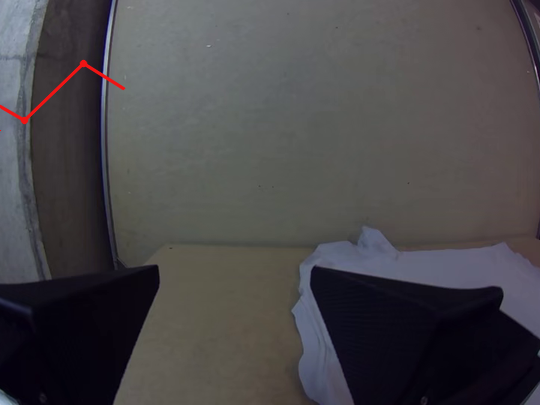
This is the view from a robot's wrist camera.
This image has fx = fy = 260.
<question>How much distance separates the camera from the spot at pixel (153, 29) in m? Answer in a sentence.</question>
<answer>Measured from the camera, the spot at pixel (153, 29) is 0.491 m away.</answer>
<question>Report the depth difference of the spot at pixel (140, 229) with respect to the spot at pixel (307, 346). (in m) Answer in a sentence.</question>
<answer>With the spot at pixel (307, 346) set to zero depth, the spot at pixel (140, 229) sits at 0.340 m.</answer>
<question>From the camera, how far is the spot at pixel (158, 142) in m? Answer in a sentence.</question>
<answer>Relative to the camera, the spot at pixel (158, 142) sits at a depth of 0.548 m.</answer>
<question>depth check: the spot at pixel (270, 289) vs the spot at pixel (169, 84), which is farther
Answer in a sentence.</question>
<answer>Given the spot at pixel (270, 289) and the spot at pixel (169, 84), the farther one from the lens is the spot at pixel (169, 84).</answer>
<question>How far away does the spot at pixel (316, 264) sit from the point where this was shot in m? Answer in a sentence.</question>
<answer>From the lens, the spot at pixel (316, 264) is about 0.452 m away.</answer>
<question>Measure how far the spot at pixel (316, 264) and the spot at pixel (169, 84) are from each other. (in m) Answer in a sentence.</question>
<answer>The actual distance between the spot at pixel (316, 264) and the spot at pixel (169, 84) is close to 0.498 m.</answer>
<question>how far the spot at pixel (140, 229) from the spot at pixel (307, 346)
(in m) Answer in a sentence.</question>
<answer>Measured point to point, the spot at pixel (140, 229) and the spot at pixel (307, 346) are 0.505 m apart.</answer>
